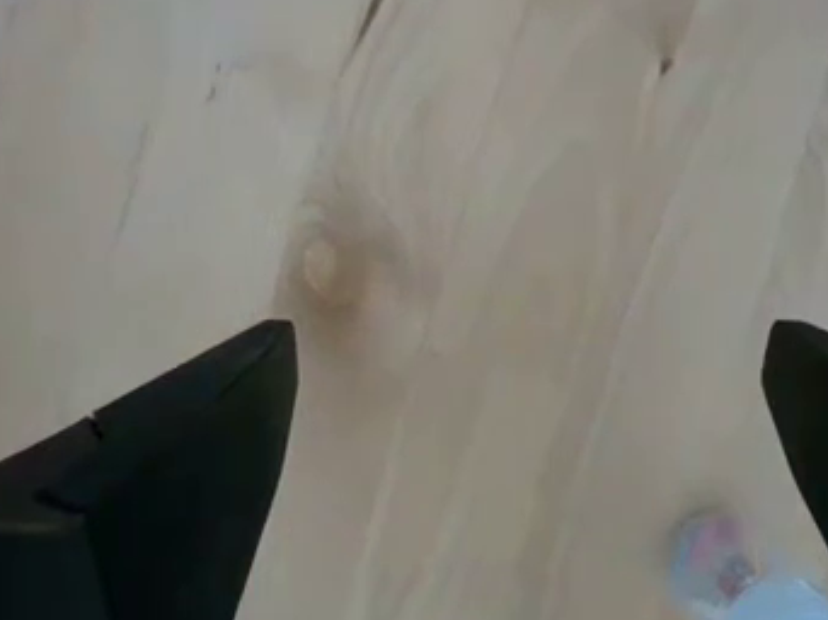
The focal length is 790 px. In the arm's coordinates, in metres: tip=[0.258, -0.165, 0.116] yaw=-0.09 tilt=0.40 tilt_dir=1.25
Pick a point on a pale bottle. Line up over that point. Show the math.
Pale bottle: pixel (763, 599)
Where the gripper would land: (450, 312)
Error right in the image ≈ 0.073 m
Error up in the image ≈ -0.069 m
Image right, in the arm's axes = (cos(yaw), sin(yaw)) = (cos(-0.09), sin(-0.09)) = (0.996, -0.090)
Image up, in the arm's axes = (-sin(yaw), cos(yaw)) = (0.090, 0.996)
Move = error right × image right + error up × image up = 0.073 × (0.996, -0.090) + (-0.069) × (0.090, 0.996) = (0.066, -0.075) m
Target = tip + move = (0.258, -0.165) + (0.066, -0.075) = (0.324, -0.240) m
Length of the move = √(0.066² + (-0.075)²) = 0.100 m
Already lined up (within 0.02 m)? 0.100 ≥ 0.02, so no
